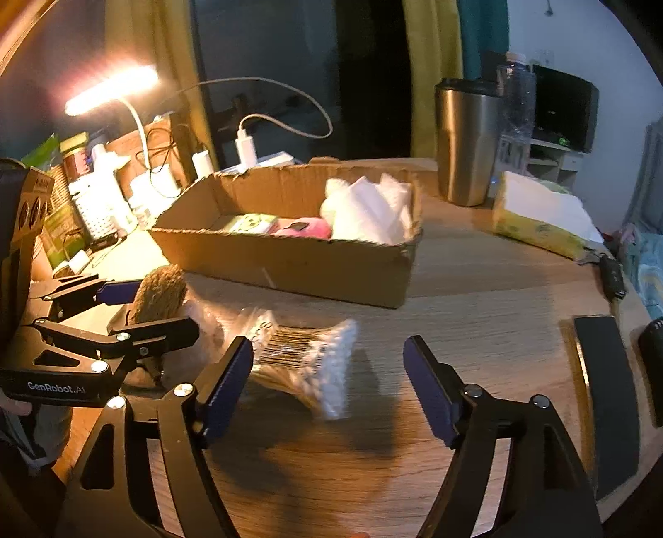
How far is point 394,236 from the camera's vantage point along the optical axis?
0.617 ft

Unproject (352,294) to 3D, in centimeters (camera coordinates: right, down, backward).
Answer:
(1.9, 1.8, -19.3)

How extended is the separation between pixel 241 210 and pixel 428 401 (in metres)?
0.31

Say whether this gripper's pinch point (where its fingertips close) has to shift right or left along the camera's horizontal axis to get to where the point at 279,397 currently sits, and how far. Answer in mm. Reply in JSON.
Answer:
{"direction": "left", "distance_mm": 32}

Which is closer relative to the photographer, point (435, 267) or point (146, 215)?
point (435, 267)

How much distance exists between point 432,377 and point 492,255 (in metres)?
0.20

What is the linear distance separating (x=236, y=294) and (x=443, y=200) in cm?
28.3

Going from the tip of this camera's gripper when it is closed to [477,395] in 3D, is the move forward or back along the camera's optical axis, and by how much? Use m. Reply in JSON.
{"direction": "back", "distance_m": 0.062}

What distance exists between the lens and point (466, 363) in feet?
0.49

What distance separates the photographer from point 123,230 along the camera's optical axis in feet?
1.16

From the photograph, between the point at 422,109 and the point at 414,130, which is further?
the point at 414,130

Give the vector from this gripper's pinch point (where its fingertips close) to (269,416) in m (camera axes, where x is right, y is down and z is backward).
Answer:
(-0.038, 0.057, -0.012)

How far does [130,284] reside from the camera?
157 millimetres

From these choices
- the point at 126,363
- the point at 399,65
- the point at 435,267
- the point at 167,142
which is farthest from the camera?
the point at 399,65

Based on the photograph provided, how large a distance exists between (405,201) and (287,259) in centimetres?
12.0

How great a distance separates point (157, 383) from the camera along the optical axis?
153mm

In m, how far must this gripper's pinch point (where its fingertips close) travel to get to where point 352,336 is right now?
0.04

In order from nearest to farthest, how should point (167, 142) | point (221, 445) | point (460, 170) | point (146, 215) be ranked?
point (221, 445)
point (460, 170)
point (146, 215)
point (167, 142)

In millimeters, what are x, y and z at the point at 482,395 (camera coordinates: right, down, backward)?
(52, 42, -67)

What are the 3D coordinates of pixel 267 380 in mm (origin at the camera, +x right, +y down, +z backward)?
(-35, 63, -135)

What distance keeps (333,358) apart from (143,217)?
1.337 ft

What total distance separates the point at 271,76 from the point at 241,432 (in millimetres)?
826

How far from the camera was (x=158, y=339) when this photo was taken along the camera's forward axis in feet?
0.36

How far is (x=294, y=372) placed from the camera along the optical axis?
13.1cm

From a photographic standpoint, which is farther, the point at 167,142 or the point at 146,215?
the point at 167,142

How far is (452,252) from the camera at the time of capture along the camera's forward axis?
0.768 feet

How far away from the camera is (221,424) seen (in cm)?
6.8
